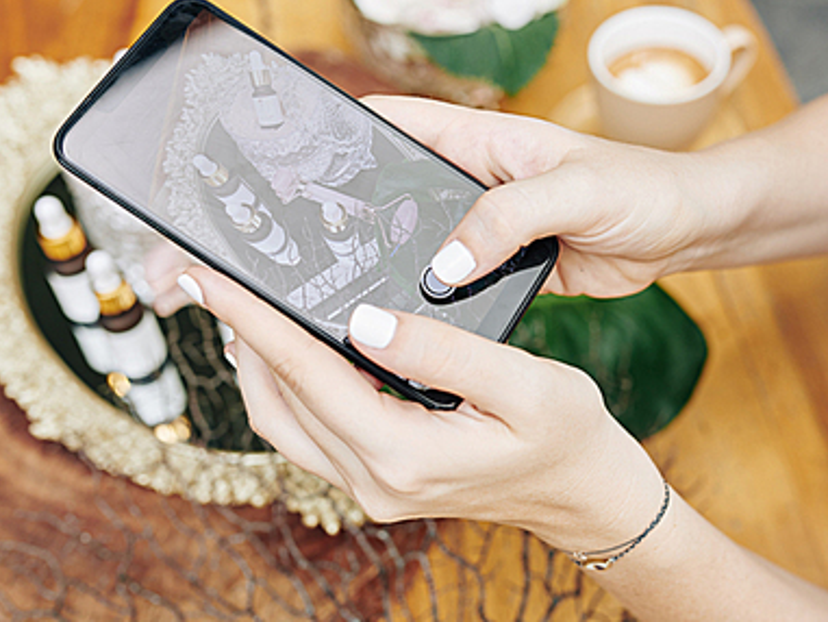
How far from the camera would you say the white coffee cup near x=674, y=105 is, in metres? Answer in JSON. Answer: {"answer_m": 0.623}
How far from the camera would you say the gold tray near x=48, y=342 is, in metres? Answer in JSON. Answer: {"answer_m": 0.587}
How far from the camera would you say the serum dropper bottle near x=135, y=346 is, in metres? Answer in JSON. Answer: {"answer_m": 0.592}
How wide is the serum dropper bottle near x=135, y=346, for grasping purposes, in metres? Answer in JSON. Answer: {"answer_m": 0.030}
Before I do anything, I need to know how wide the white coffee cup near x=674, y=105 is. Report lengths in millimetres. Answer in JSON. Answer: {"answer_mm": 86}
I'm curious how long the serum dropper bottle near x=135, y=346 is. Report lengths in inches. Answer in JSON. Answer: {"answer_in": 3.9}
